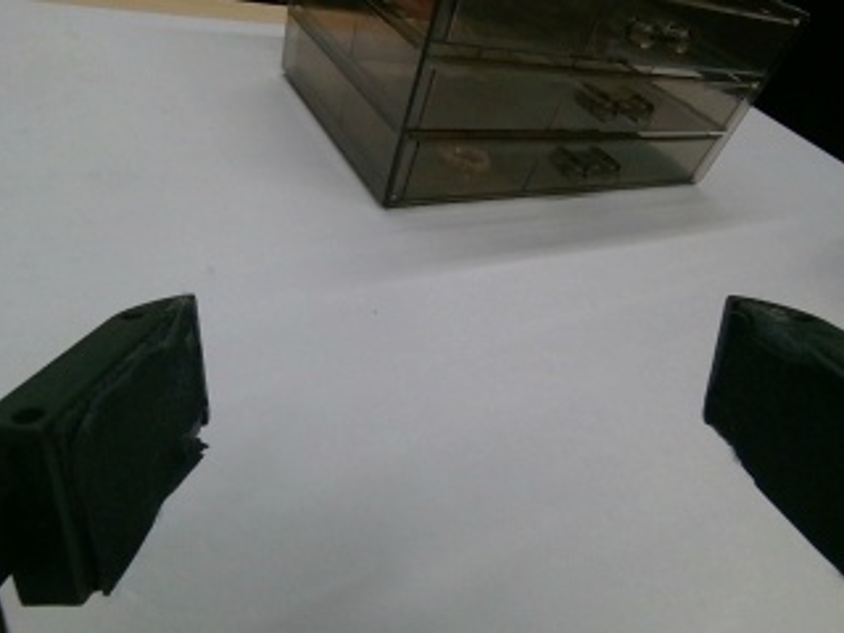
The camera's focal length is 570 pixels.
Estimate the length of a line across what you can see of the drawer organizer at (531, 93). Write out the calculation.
Physical size ≈ 25.3 cm
Edge pixels: (307, 104), (750, 104)
Apparent size = 750 - 307 = 443 px
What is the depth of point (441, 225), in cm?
25.5
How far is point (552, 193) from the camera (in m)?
0.303
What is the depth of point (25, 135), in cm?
22.0
